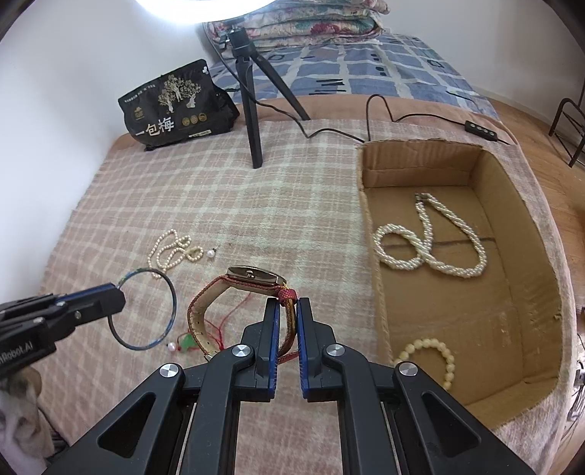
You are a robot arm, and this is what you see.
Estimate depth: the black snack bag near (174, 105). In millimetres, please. 341 mm from the camera.
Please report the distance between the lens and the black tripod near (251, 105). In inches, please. Depth: 10.9 in.
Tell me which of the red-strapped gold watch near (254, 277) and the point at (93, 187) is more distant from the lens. I'd go with the point at (93, 187).
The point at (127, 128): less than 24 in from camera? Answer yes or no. yes
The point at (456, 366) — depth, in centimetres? Maybe 14.1 cm.
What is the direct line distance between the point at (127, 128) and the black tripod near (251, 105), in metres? About 0.315 m apart.
